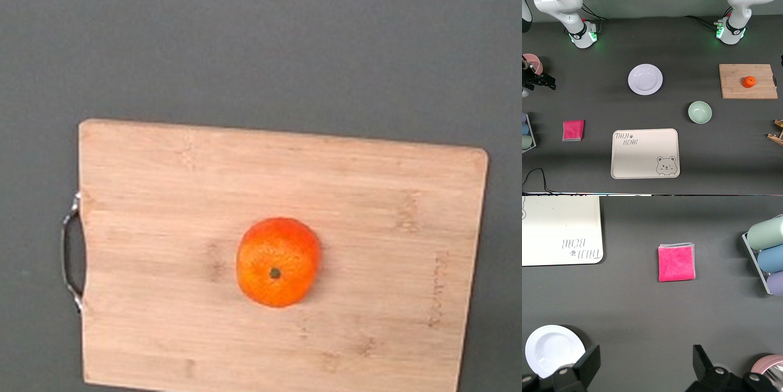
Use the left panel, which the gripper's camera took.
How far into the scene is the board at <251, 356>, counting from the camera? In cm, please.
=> The depth is 61.9 centimeters.
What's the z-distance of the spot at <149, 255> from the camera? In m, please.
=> It's about 0.607 meters away.
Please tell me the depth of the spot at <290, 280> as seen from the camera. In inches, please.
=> About 21.2 inches.
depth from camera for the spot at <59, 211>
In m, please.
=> It's about 0.618 meters away.
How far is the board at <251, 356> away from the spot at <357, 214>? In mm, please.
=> Around 157 millimeters, point to point.
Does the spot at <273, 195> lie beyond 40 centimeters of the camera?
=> yes
